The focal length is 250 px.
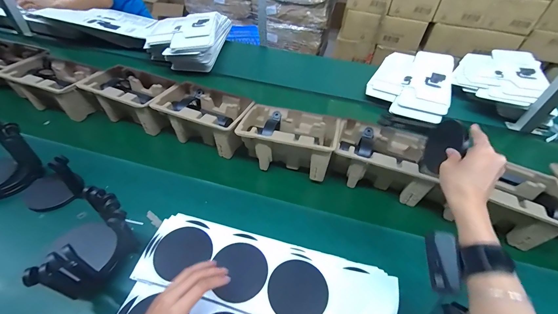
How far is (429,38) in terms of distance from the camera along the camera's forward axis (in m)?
1.57

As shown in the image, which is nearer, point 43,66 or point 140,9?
point 43,66

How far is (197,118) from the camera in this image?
591 millimetres

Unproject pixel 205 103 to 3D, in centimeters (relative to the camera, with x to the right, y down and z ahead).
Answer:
(-19.6, -14.3, 67.5)

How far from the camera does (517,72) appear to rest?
100.6 cm

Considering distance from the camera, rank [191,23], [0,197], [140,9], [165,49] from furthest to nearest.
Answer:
[140,9] → [191,23] → [165,49] → [0,197]

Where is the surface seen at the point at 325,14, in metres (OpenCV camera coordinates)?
(0.321, -0.984, 1.749)

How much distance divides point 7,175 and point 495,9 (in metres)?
2.15

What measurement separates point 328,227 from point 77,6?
1557 millimetres

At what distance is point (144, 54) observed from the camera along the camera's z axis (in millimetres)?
1015

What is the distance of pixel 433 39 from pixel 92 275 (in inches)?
76.18

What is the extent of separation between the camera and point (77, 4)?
48.16 inches

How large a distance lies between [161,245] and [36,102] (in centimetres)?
66.2

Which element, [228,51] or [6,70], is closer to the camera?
[6,70]

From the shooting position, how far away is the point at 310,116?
2.094ft

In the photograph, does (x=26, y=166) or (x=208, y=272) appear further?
(x=26, y=166)

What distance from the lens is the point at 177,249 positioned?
436 millimetres

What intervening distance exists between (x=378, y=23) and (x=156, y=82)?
146.2 cm

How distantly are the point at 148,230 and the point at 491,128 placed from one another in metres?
1.09

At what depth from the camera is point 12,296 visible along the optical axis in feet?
1.35

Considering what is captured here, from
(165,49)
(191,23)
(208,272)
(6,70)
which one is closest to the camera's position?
(208,272)

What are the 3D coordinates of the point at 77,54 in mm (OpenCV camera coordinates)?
(-777, -396, 974)

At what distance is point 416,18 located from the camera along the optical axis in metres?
1.53
